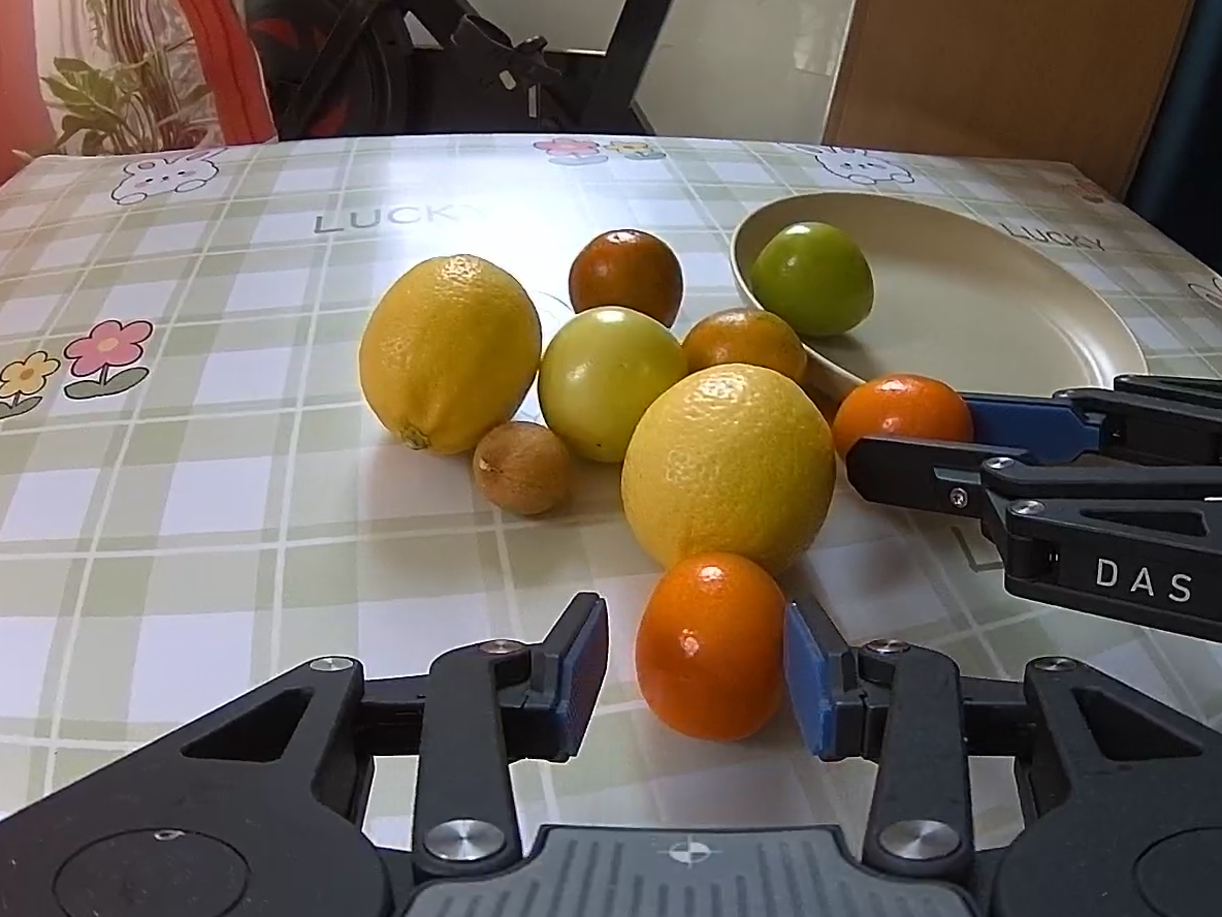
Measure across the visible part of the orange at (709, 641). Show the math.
True size ~ 3.9 cm
Edge pixels: (707, 739), (712, 552)
Apparent size = sqrt((712 - 707)**2 + (739 - 552)**2) = 187 px
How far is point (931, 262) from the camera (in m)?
0.381
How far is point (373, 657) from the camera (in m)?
0.177
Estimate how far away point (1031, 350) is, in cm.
33.9
